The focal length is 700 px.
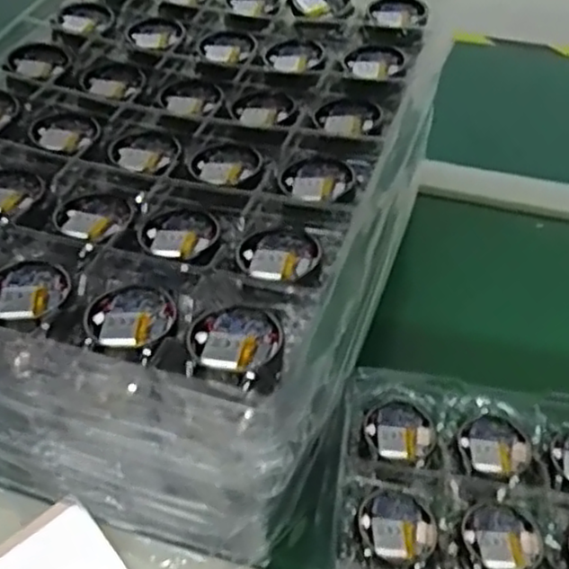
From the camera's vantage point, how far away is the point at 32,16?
1.757 ft

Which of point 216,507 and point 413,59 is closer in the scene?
point 216,507

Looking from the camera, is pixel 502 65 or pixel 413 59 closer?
pixel 413 59

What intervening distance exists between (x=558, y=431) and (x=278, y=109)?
0.900 ft

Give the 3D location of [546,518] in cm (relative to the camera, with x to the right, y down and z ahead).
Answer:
(14.8, 13.2, 39.0)

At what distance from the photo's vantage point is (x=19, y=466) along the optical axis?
14.58 inches

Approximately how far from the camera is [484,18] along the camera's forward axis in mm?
1704

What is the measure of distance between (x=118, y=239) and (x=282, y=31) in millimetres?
259

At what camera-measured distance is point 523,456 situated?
16.59 inches

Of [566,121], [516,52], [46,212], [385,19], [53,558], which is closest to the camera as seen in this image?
[53,558]

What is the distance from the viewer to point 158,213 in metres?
0.403

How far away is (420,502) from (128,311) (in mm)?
197

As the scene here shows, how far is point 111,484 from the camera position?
346 mm

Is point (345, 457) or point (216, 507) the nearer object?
point (216, 507)

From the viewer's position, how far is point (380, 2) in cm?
56.1

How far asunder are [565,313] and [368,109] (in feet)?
0.794

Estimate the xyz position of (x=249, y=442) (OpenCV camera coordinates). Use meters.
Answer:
(-0.015, 0.069, 0.299)

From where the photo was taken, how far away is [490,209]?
620 millimetres

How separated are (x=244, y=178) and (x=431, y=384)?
0.179m

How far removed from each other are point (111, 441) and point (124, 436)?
0.011 meters

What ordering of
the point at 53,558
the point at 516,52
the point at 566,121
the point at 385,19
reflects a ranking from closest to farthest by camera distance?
the point at 53,558, the point at 385,19, the point at 566,121, the point at 516,52

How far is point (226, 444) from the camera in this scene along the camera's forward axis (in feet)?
0.993

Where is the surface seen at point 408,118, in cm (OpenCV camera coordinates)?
(7.9, -10.4, 47.2)
